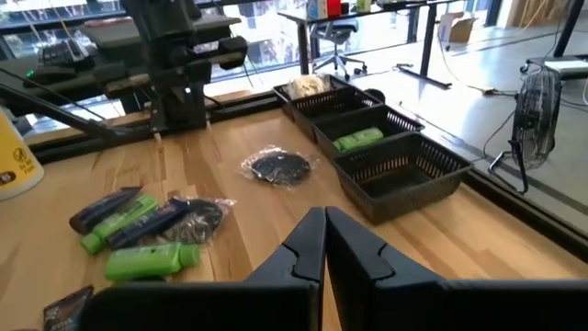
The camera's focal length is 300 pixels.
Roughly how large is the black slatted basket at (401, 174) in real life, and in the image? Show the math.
True span ≈ 15.9 cm
Opposite edges: (345, 194), (456, 155)
Span in pixels = √((456 − 345)² + (194 − 155)²) = 118 px
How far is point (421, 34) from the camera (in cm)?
393.7
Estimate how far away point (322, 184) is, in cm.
45.9
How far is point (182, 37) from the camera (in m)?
0.348
